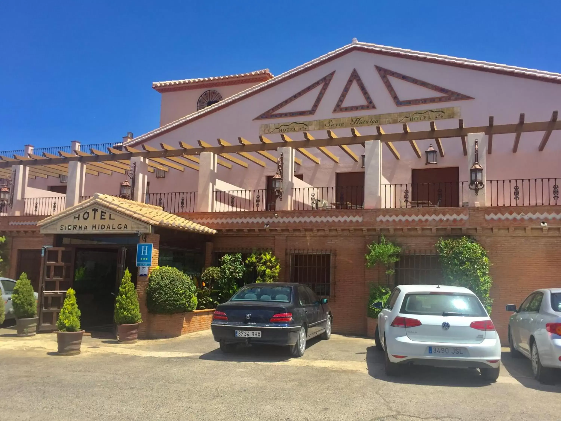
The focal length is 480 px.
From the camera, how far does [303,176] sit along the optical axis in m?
18.8

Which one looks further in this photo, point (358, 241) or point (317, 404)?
point (358, 241)

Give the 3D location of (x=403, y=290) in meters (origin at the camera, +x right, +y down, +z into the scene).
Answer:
(2.11, 1.38, 8.20)

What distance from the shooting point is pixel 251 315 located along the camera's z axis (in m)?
8.98

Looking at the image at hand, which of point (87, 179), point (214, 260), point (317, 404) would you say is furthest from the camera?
point (87, 179)

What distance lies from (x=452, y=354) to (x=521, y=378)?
170 centimetres

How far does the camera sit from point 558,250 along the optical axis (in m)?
12.2

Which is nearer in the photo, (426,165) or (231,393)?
(231,393)

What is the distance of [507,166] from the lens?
15758 millimetres

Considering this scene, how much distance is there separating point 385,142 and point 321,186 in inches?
147

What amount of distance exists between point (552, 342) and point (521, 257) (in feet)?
19.3

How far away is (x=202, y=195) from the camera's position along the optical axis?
1641 cm

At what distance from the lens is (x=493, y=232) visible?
41.7 ft

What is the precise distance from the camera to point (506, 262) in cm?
1255

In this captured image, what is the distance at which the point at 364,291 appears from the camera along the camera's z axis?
13.8 metres

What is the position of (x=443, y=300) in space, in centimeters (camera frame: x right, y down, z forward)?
(265, 147, 775)

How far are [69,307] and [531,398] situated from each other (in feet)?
28.0

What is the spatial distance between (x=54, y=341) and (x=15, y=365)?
3.10m

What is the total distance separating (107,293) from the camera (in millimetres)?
16500

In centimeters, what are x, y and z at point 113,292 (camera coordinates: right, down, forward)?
(-590, 289, 1683)

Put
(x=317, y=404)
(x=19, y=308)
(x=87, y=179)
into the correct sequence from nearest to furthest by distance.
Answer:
(x=317, y=404)
(x=19, y=308)
(x=87, y=179)

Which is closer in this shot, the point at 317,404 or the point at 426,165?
the point at 317,404

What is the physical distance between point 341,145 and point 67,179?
34.5 ft
